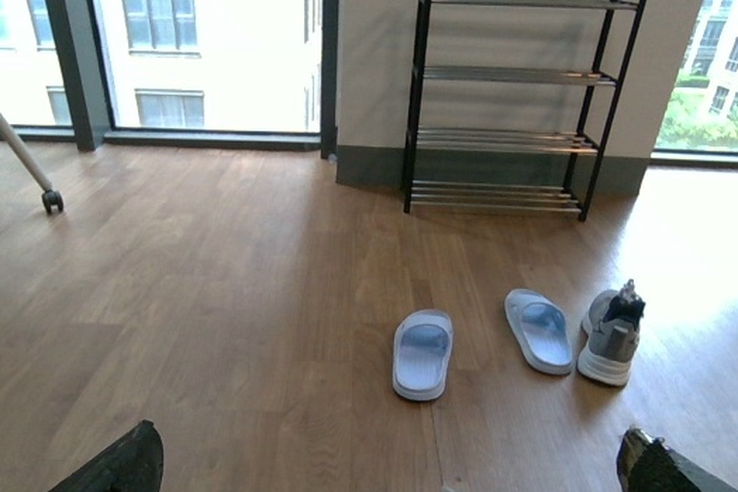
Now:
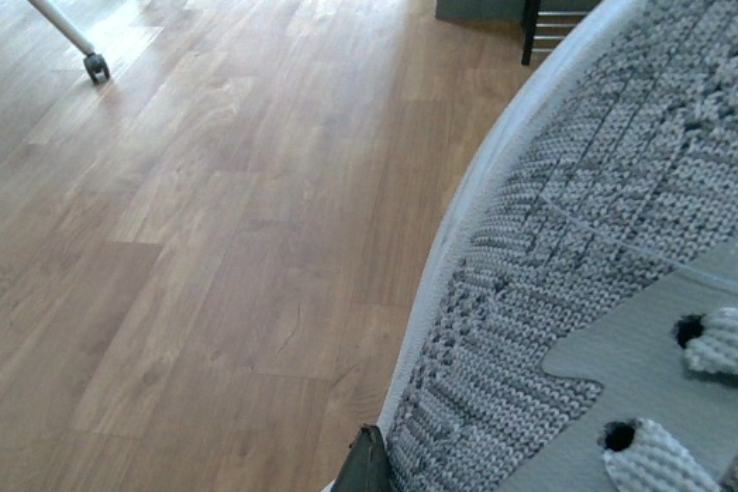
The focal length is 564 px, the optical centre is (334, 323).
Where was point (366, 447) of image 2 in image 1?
on the gripper
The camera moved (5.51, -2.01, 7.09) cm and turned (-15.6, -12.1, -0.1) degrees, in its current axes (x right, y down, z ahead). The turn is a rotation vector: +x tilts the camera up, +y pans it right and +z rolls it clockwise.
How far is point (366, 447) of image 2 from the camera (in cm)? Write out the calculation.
Same point in image 1: it moves with the camera, so can't triangulate
Estimated depth ~ 8.6 cm
